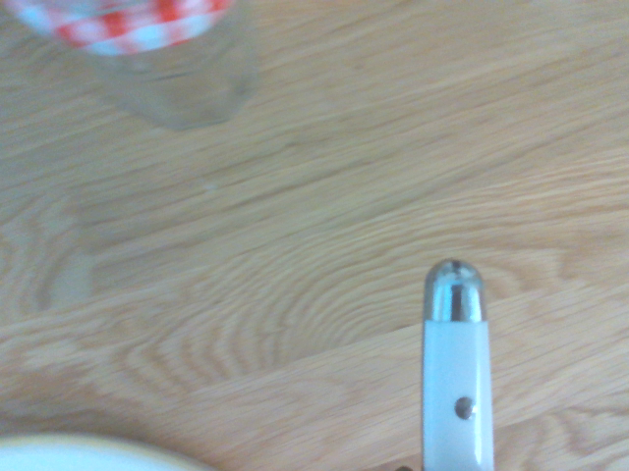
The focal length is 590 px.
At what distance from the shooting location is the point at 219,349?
0.24 metres

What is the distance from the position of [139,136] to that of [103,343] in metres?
0.09

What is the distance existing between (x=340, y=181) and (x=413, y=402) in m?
0.10

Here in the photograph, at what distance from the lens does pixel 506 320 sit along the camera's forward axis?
0.810 ft

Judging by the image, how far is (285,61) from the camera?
0.849 ft

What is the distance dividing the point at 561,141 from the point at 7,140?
0.769ft

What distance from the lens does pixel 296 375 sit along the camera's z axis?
0.790 feet

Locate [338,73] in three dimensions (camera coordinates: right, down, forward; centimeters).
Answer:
(1.0, -6.8, 25.9)

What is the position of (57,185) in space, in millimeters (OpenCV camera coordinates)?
(-107, -18, 249)

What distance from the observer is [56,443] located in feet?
0.73

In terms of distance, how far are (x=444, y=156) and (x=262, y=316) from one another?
10.3 cm

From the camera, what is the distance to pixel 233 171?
0.828ft

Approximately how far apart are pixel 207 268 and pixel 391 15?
136 millimetres

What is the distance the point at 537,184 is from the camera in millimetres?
256

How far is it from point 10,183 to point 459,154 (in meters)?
0.19

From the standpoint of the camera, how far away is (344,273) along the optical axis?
24.8 centimetres

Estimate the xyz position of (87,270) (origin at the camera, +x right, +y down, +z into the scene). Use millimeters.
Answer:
(-93, 17, 244)

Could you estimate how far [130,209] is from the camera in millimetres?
249
